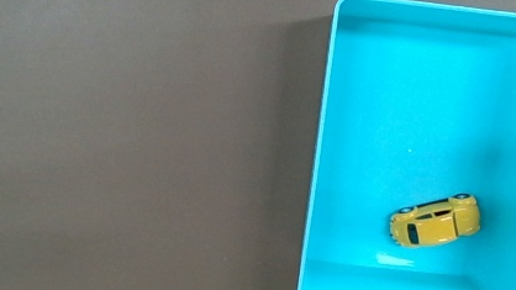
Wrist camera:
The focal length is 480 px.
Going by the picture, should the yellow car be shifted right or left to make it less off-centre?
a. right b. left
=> b.
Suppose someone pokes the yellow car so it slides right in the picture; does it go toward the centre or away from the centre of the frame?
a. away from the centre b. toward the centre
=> a.
